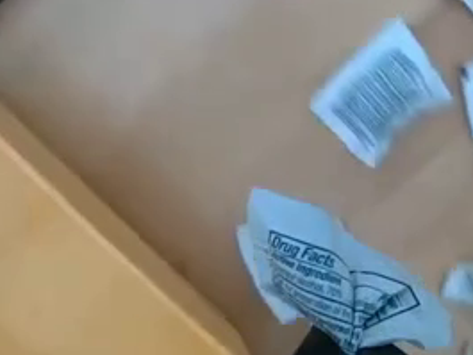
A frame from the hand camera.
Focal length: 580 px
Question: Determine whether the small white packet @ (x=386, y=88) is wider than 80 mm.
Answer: no

